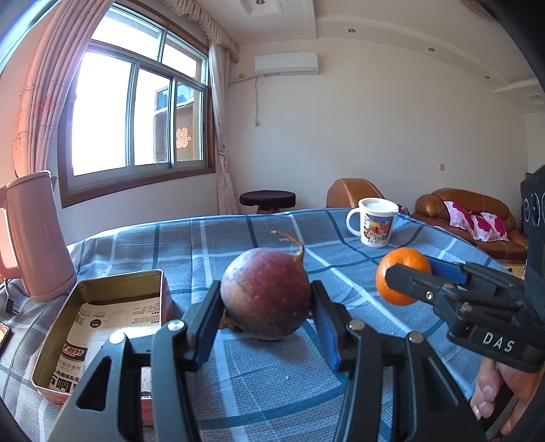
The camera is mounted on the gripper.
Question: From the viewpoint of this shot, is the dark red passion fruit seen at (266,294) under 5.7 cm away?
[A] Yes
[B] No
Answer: B

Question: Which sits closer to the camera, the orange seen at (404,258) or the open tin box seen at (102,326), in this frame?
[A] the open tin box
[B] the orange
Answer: B

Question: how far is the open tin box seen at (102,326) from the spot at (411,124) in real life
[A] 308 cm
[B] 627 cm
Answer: A

